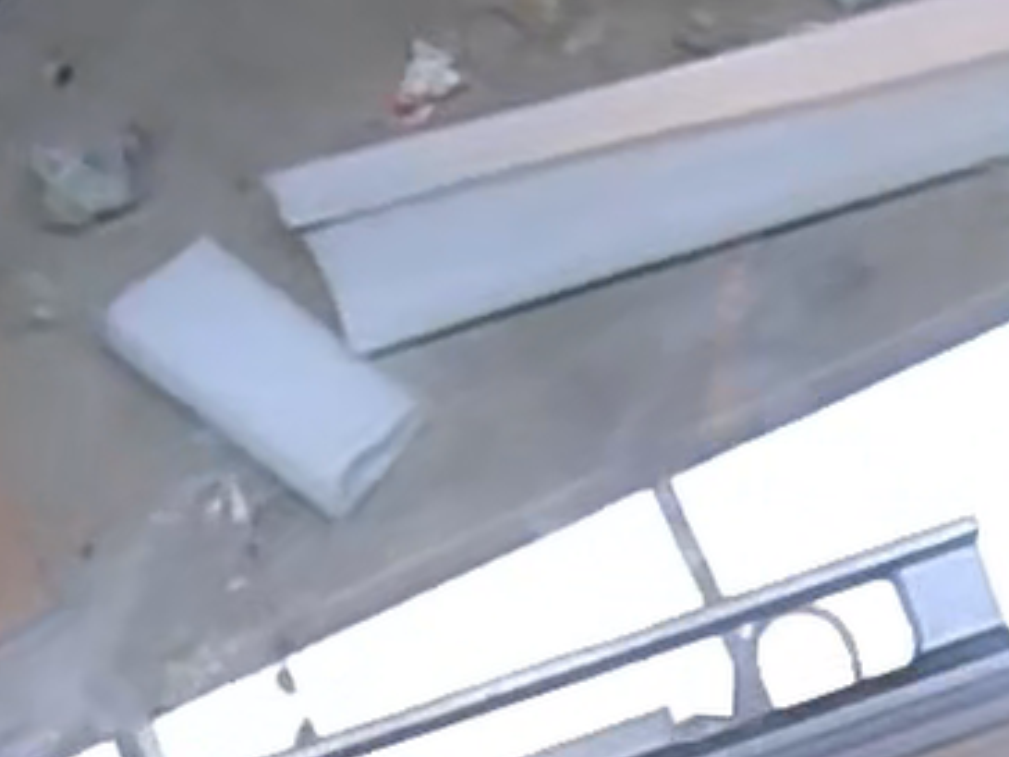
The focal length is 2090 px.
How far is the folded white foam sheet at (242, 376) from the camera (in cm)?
130.2
